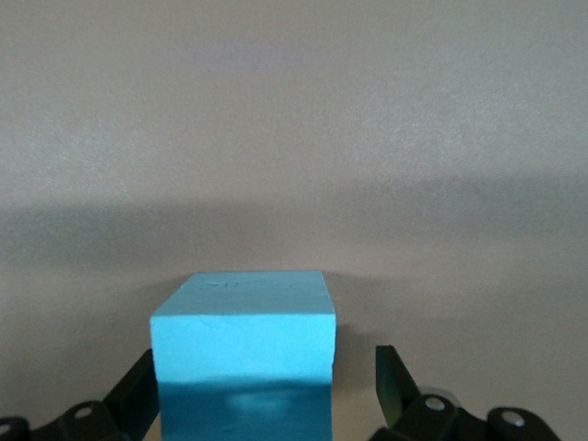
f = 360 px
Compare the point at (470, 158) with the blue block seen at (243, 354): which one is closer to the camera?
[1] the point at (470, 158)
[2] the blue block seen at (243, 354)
[2]
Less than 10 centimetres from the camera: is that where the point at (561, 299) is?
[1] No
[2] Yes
[1]
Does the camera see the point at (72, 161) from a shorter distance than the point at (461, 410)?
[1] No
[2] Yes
[1]
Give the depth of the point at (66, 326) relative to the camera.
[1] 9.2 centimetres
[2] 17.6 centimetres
[2]
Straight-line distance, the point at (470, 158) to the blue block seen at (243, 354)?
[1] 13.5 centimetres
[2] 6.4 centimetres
[1]
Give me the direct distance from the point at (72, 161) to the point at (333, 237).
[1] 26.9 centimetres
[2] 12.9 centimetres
[2]
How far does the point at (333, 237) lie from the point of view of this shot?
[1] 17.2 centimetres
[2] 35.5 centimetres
[1]
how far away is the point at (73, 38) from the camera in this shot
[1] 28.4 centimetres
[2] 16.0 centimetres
[2]
